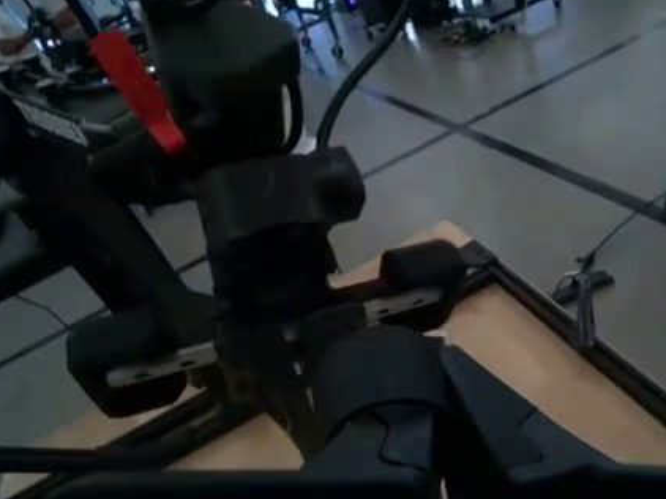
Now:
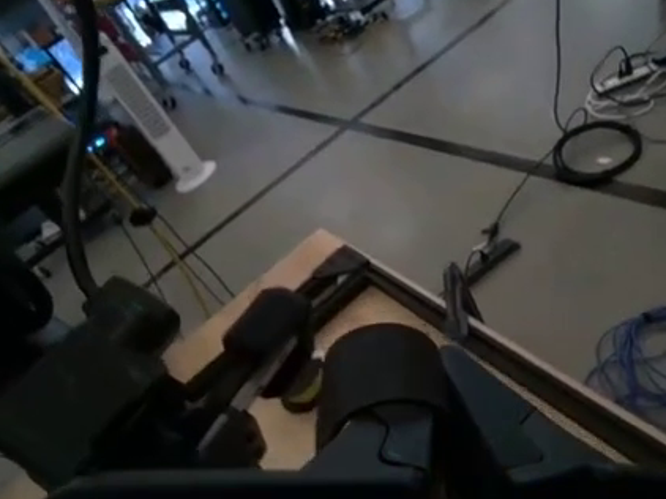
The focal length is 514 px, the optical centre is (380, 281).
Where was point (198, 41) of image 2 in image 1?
[325, 23]
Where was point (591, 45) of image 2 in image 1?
out of view
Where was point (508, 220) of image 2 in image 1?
[606, 253]
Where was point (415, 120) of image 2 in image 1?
[526, 136]
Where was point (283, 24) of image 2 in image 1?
[409, 19]
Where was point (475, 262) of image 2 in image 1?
[565, 287]
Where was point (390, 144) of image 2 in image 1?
[496, 155]
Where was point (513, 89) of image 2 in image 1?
[635, 123]
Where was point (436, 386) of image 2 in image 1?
on the gripper
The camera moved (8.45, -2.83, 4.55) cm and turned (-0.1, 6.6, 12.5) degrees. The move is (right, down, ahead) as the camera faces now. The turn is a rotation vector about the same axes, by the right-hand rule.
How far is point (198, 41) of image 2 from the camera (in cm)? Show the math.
Same point in image 1: (325, 23)
Lens distortion: small
Corrected for the turn = (325, 23) rotated by (0.1, -6.6, -12.5) degrees = (208, 40)
Shift in x = 208 - 198 = 10 px
Pixels from centre = 208 - 380 = -172 px
Depth = (focal length * move right - pixels from centre * move ahead) / shift = (514 * 8.45 - (-172) * 4.55) / 10 = (4343.3 - (-782.6)) / 10 = 5125.9 / 10 = 512.6 cm
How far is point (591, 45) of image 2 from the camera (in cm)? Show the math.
Same point in image 1: out of view, so can't triangulate
Estimated depth ≈ 237.9 cm
